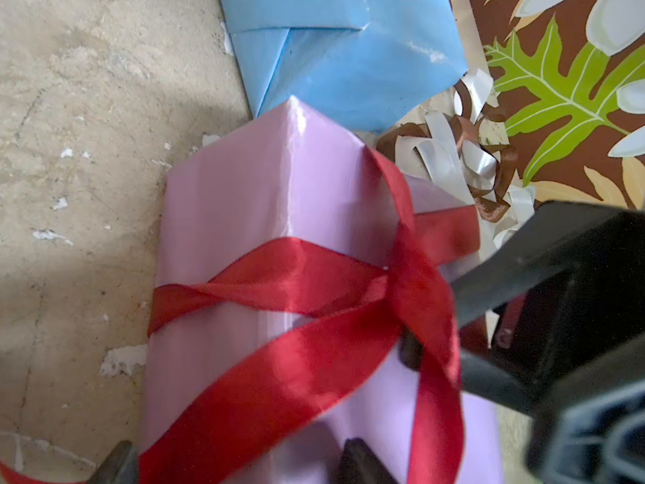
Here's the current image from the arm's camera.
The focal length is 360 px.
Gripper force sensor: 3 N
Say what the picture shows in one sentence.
The picture shows a close-up of a purple-wrapped gift with a red ribbon, next to black gripper parts and other colorful wrapped items.
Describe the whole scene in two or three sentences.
A box wrapped in shiny light purple paper and tied with red ribbon sits on a worn beige surface, with black gripper parts reaching in from the right and bottom edges. Behind it is something wrapped in blue paper. At the upper right is a brown surface patterned with green and white leaf and petal shapes, with curly white and brown ribbons beside it.
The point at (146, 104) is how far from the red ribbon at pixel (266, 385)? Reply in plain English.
The red ribbon at pixel (266, 385) and the point at (146, 104) sit about 135 millimetres from each other.
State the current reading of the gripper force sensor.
The gripper force sensor reads 3 N.
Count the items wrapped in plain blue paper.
There is one item wrapped in plain blue paper.
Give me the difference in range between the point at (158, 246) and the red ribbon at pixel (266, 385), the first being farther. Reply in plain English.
The camera's distance to the point at (158, 246) is greater than its distance to the red ribbon at pixel (266, 385) by 61 millimetres.
